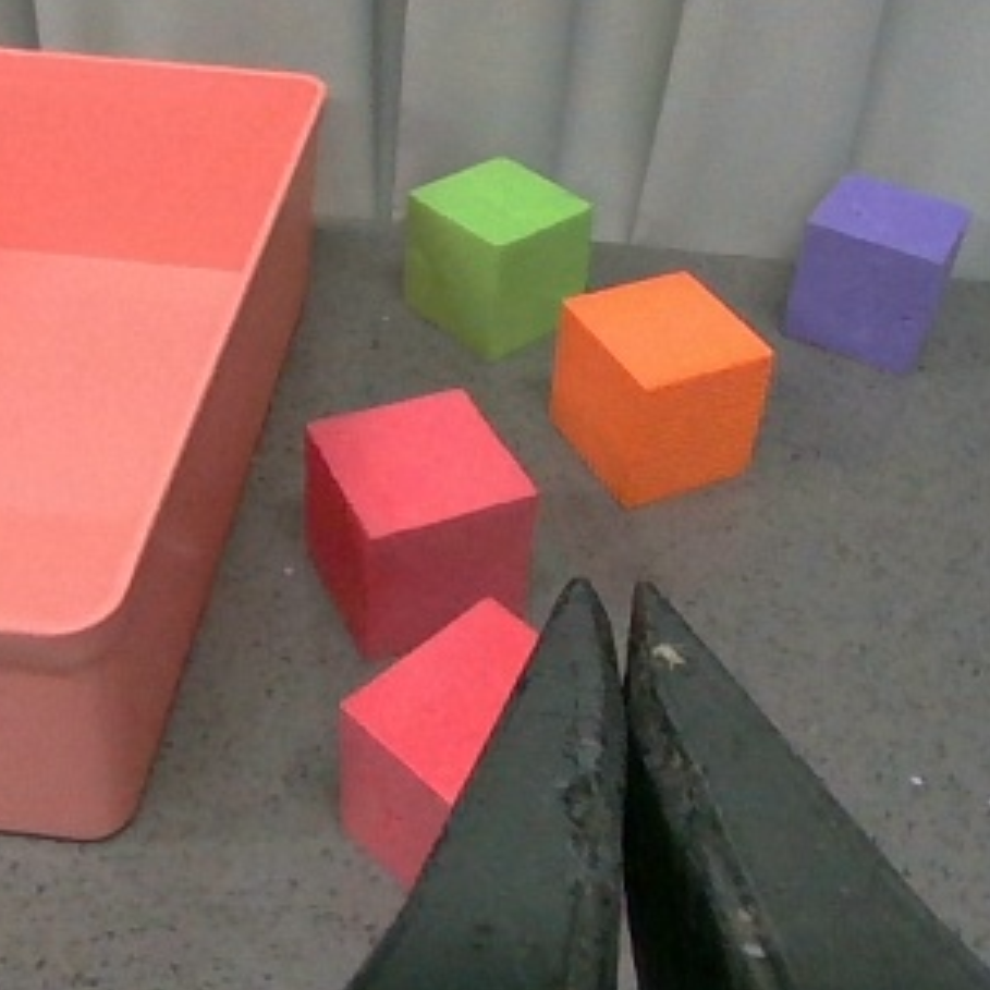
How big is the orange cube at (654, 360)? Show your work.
Real span ≈ 8.4 cm
Edge pixels: (631, 287), (695, 489)
Span in the image = sqrt((695 - 631)^2 + (489 - 287)^2) = 212 px
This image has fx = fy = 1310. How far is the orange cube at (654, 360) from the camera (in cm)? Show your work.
Distance = focal length * real span / span in the image = 1310 * 8.4 / 212 = 51.9 cm
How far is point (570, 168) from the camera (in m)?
0.674
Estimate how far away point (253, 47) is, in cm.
63.6
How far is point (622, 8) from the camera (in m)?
0.622
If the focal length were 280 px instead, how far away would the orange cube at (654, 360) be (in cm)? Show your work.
Distance = focal length * real span / span in the image = 280 * 8.4 / 212 = 11.1 cm
